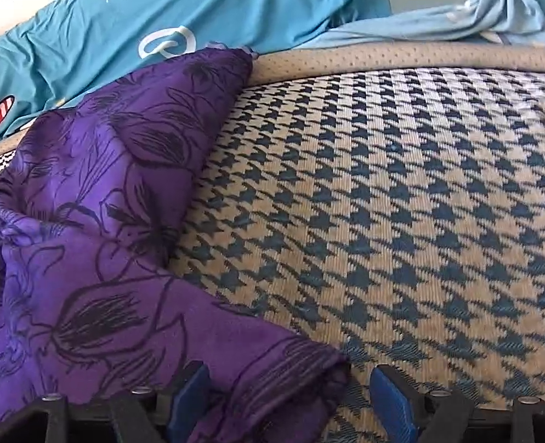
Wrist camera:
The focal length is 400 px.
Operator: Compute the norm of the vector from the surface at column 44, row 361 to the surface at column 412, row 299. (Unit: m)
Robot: 0.174 m
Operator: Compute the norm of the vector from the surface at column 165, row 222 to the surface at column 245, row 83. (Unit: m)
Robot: 0.234 m
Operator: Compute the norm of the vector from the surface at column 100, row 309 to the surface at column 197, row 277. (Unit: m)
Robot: 0.069 m
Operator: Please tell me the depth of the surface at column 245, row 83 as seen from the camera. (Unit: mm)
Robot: 415 mm
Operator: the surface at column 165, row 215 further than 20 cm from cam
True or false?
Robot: true
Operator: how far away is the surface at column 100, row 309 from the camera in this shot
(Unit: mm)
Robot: 174 mm
